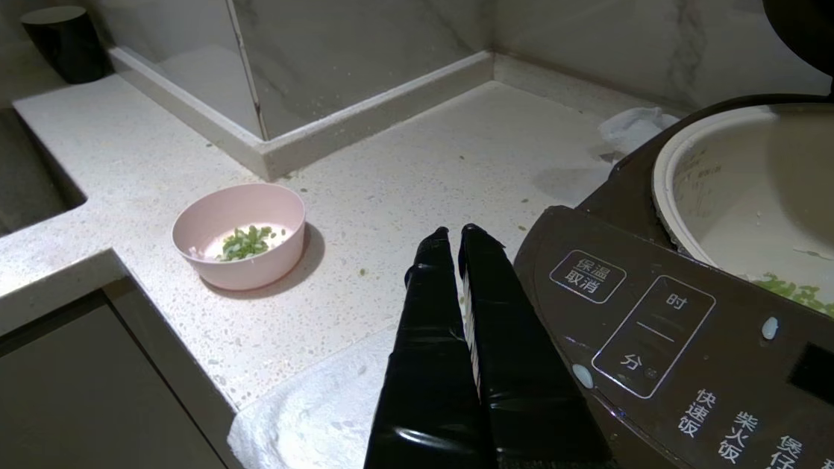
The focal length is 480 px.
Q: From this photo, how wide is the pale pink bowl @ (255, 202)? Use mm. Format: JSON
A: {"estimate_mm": 123}
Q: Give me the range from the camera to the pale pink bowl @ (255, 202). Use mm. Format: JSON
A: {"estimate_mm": 490}
